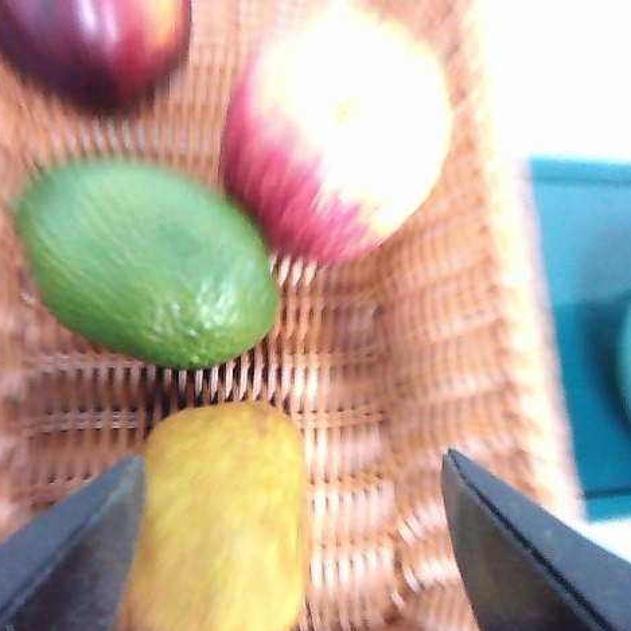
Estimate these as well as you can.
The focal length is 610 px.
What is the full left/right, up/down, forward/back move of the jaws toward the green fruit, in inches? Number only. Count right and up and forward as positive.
(-1.7, 1.0, 2.6)
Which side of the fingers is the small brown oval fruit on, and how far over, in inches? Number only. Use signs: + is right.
-0.8
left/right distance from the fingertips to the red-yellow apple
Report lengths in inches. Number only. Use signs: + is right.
0.5
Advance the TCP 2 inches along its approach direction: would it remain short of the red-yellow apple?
yes
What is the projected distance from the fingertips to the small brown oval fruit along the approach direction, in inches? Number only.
1.2
